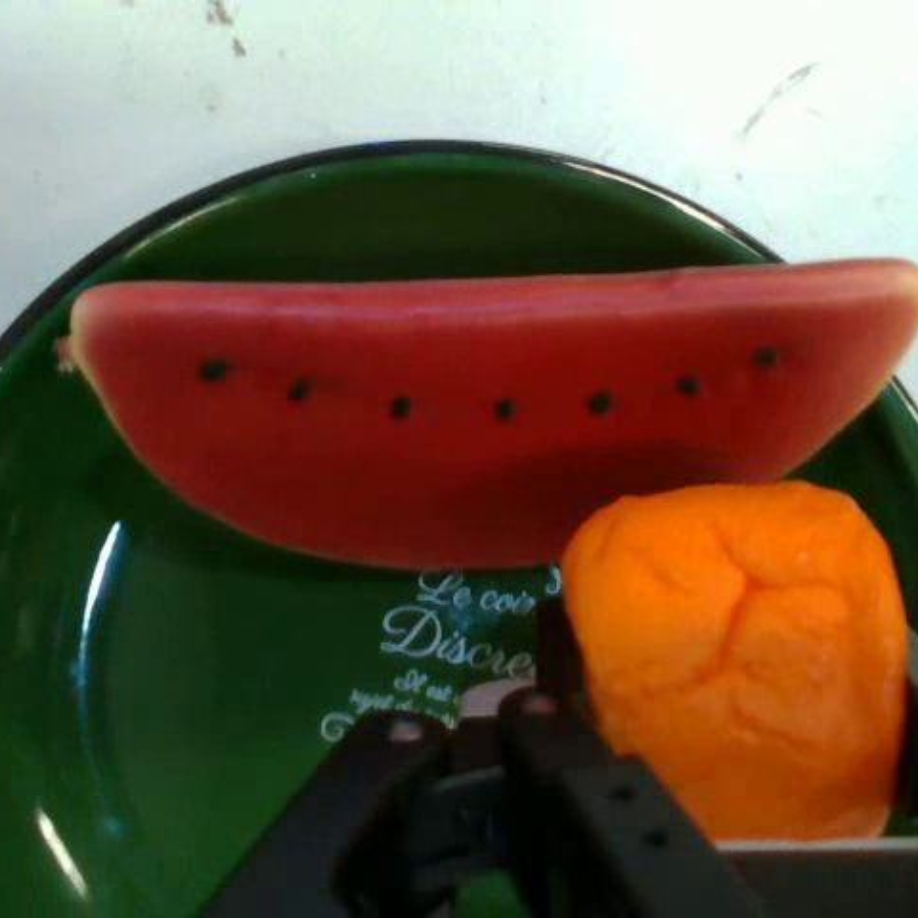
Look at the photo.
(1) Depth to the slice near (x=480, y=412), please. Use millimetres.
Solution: 213 millimetres
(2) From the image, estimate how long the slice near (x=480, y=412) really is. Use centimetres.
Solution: 14.1 centimetres
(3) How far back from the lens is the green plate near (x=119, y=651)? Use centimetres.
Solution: 25.5 centimetres
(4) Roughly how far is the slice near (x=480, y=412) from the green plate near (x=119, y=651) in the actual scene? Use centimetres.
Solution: 10.4 centimetres
